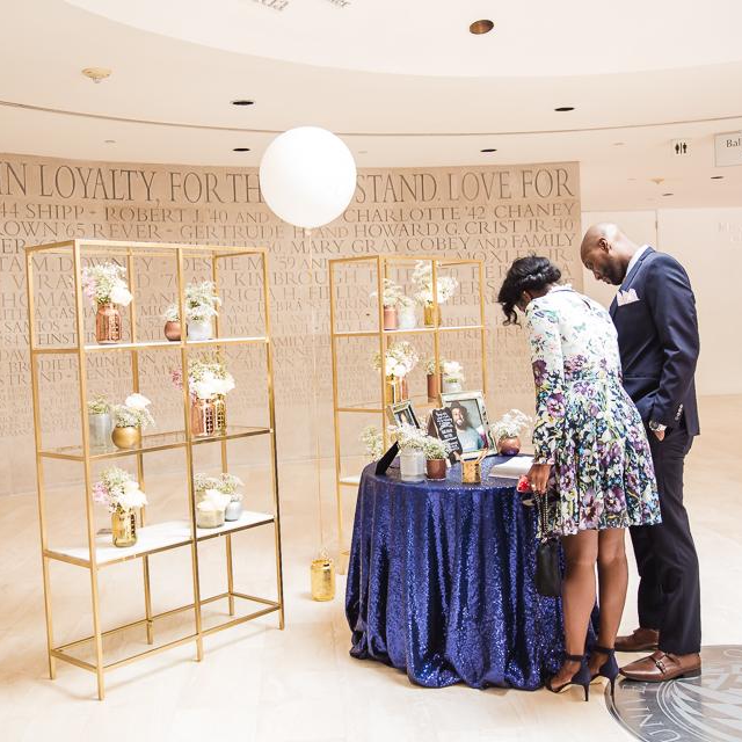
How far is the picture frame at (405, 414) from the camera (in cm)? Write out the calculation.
Edge pixels: (388, 407), (419, 427)
Real size ~ 18.7 cm
Size in pixels = sqrt((419 - 388)**2 + (427 - 407)**2) = 37 px
Focal length ~ 840 px
Distance from the camera = focal length * real size / size in pixels = 840 * 18.7 / 37 = 424.5 cm
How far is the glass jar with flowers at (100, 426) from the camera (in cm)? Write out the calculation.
Edge pixels: (100, 396), (100, 449)
Real size ~ 22.6 cm
Size in pixels = 449 - 396 = 53 px
Distance from the camera = focal length * real size / size in pixels = 840 * 22.6 / 53 = 358.2 cm
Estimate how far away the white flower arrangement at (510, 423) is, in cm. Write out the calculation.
Edge pixels: (490, 424), (530, 424)
Real size ~ 19.3 cm
Size in pixels = 530 - 490 = 40 px
Distance from the camera = focal length * real size / size in pixels = 840 * 19.3 / 40 = 405.3 cm
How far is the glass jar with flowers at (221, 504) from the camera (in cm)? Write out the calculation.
Edge pixels: (220, 473), (219, 526)
Real size ~ 24.9 cm
Size in pixels = sqrt((220 - 219)**2 + (526 - 473)**2) = 53 px
Distance from the camera = focal length * real size / size in pixels = 840 * 24.9 / 53 = 394.6 cm
